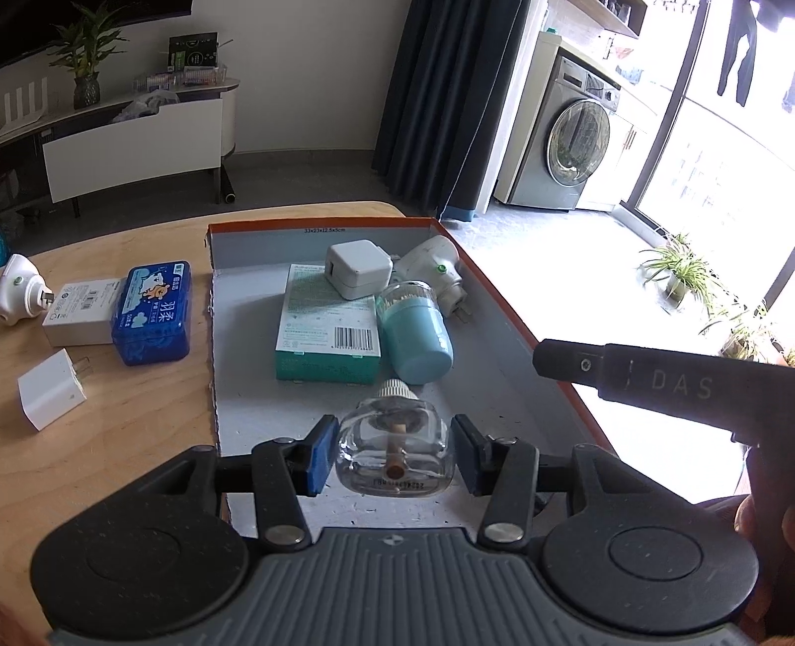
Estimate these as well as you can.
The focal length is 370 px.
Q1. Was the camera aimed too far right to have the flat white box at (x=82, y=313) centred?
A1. Yes

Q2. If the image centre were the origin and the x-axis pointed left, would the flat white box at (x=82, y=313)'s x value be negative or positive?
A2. Positive

